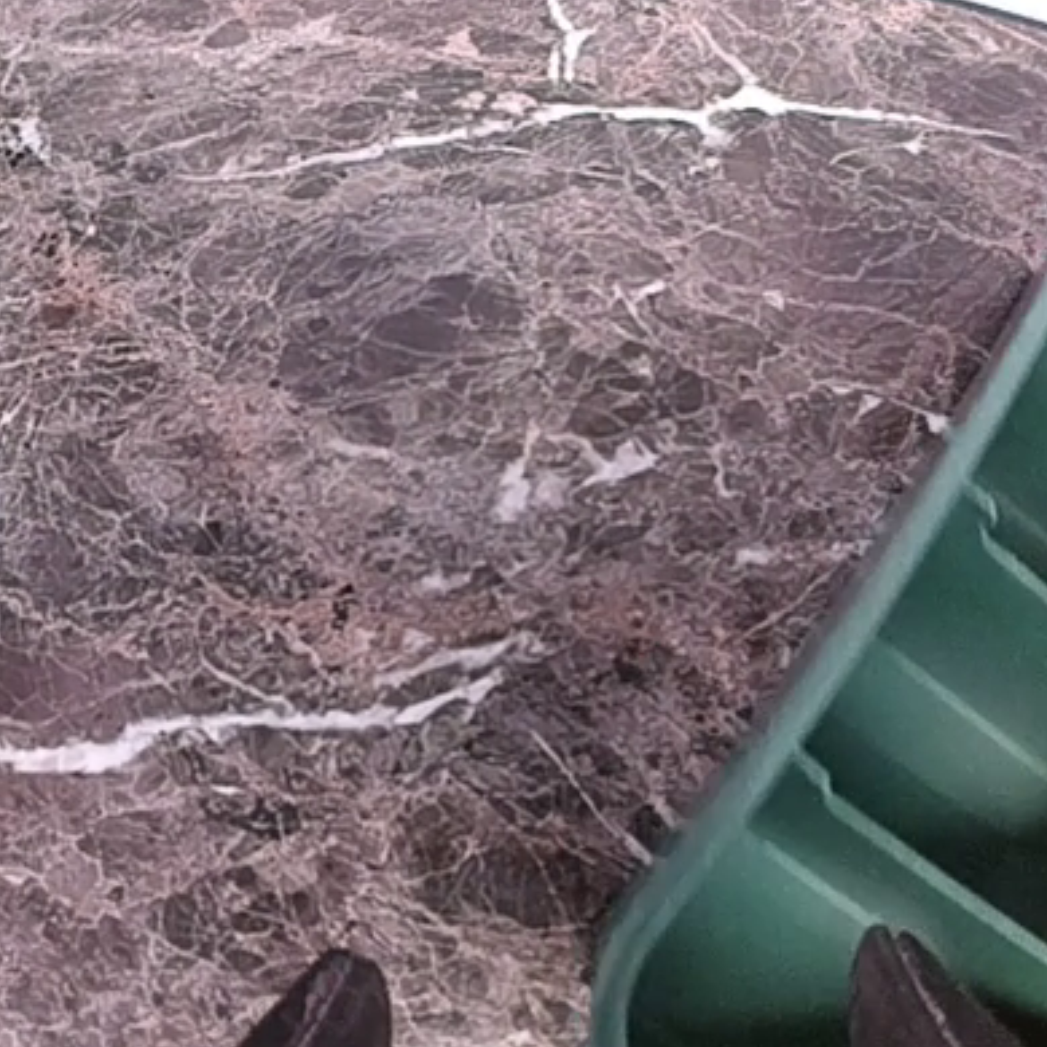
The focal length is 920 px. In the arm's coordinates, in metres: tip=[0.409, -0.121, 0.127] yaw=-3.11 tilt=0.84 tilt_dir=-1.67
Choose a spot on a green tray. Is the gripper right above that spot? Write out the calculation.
Green tray: pixel (911, 785)
Going straight down, the gripper lands at: (542, 928)
Error right in the image ≈ 0.086 m
Error up in the image ≈ 0.030 m
Image right, in the arm's axes = (cos(yaw), sin(yaw)) = (cos(-3.11), sin(-3.11)) = (-1.000, -0.032)
Image up, in the arm's axes = (-sin(yaw), cos(yaw)) = (0.032, -1.000)
Move = error right × image right + error up × image up = 0.086 × (-1.000, -0.032) + 0.030 × (0.032, -1.000) = (-0.085, -0.033) m
New position = tip + move = (0.409, -0.121) + (-0.085, -0.033) = (0.324, -0.154) m
Length of the move = √((-0.085)² + (-0.033)²) = 0.091 m
Lined up (within 0.02 m)? 0.091 ≥ 0.02, so no
